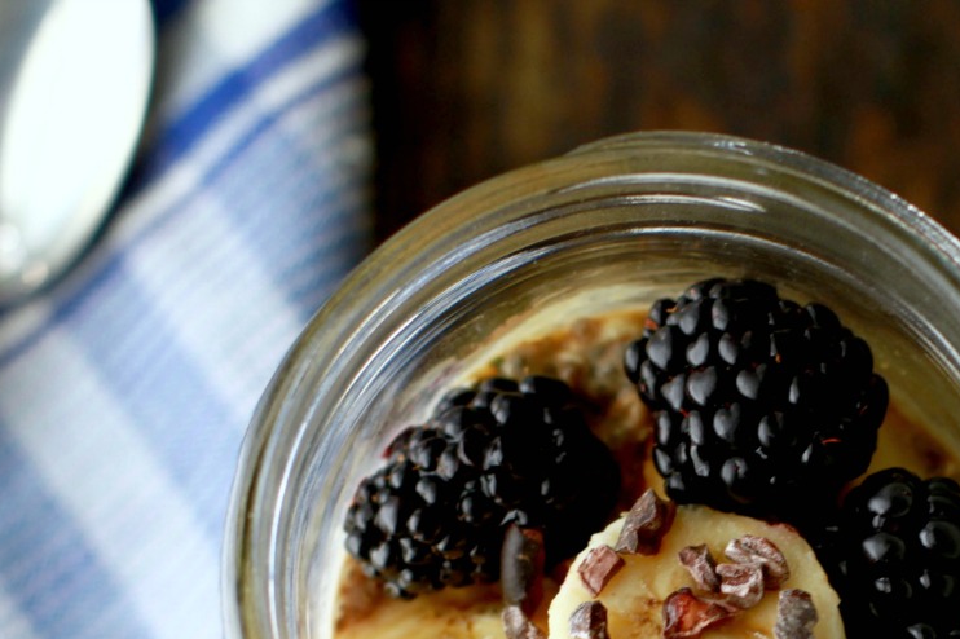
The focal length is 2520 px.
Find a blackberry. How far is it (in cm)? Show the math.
Position in the image: (483, 487)
Endpoints: (348, 551), (591, 435)
Apparent size = √((591 - 348)² + (551 - 435)²) = 269 px
Physical size ≈ 2.6 cm
Distance = focal length × physical size / apparent size = 2520 × 2.6 / 269 = 24.4 cm
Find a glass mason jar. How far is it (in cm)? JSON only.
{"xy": [588, 272], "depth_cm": 26.4}
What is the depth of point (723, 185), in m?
0.249
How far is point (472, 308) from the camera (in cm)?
26.1
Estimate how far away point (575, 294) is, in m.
0.267
